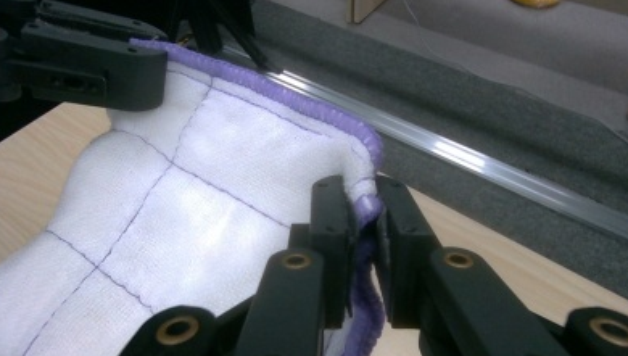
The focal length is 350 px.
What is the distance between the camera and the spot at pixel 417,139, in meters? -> 1.20 meters or so.
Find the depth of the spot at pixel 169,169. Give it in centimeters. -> Somewhere near 12 centimeters.
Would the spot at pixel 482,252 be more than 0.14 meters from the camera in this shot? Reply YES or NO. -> YES
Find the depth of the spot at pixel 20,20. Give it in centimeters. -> 15 centimeters from the camera.
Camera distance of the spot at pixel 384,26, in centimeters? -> Close to 162 centimeters.
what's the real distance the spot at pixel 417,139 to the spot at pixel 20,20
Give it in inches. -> Around 46 inches, point to point.
